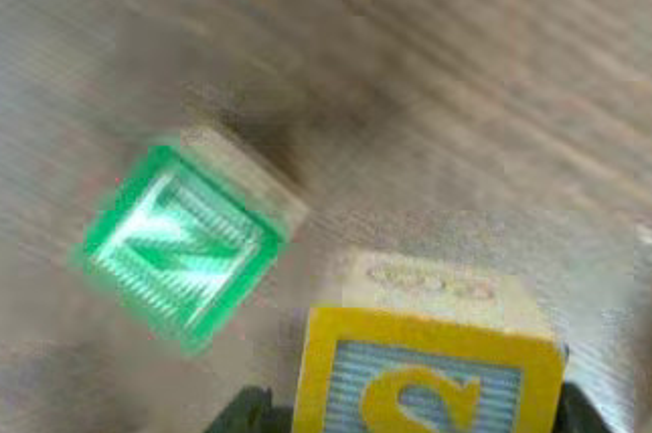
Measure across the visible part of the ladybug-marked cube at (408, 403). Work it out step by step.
Physical span ~ 3.0 cm
Endpoints: (300, 386), (552, 427)
Span in the image = sqrt((552 - 300)**2 + (427 - 386)**2) = 255 px
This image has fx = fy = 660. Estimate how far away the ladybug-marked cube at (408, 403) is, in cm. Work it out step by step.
Distance = focal length * physical span / span in the image = 660 * 3.0 / 255 = 7.8 cm
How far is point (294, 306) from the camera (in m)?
0.15
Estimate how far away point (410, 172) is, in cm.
15.0
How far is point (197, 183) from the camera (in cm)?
12.1
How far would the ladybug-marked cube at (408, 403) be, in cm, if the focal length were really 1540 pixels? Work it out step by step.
Distance = focal length * physical span / span in the image = 1540 * 3.0 / 255 = 18.1 cm
